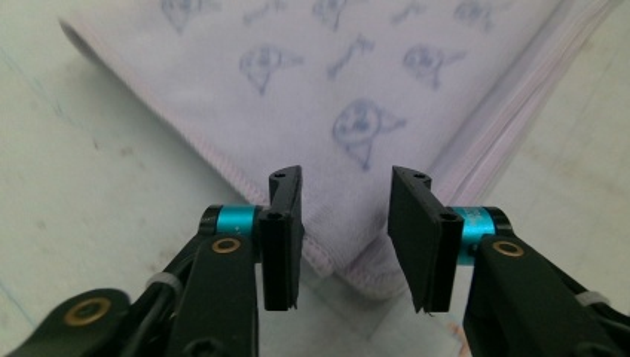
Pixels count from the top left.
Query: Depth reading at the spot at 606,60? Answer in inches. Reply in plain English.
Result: The spot at 606,60 sits about 6.9 inches away.
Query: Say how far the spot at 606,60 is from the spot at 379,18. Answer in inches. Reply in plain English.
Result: Looks like 5.0 inches.
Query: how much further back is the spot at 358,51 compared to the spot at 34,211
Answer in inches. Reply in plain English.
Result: Estimated 1.8 inches.
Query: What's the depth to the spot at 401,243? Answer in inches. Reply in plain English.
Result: Maybe 3.6 inches.
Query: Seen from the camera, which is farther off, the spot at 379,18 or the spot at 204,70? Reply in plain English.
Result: Farther: the spot at 379,18
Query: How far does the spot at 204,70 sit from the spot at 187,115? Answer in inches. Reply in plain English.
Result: That's roughly 1.2 inches.
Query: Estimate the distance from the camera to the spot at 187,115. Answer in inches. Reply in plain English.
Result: Close to 5.4 inches.
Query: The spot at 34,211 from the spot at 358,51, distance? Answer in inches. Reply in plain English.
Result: Approximately 6.3 inches.
